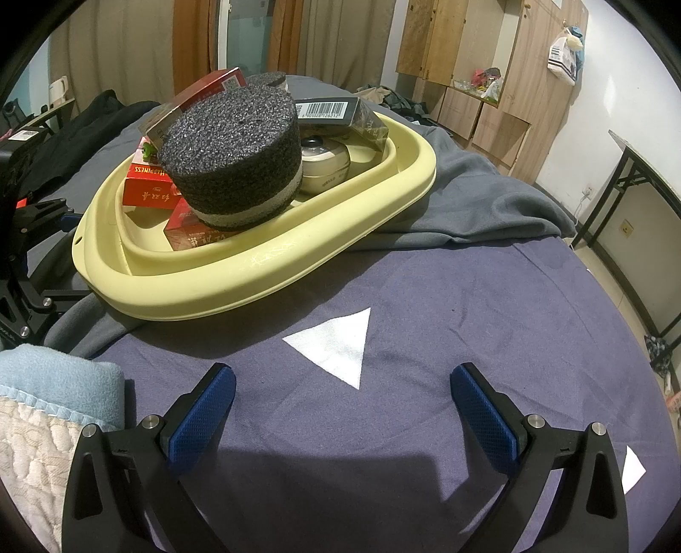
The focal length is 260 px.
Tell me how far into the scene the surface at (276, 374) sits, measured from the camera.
3.7 inches or so.

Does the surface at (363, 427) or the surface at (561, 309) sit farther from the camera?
The surface at (561, 309).

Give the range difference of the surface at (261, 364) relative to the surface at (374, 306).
Something like -0.9 inches.

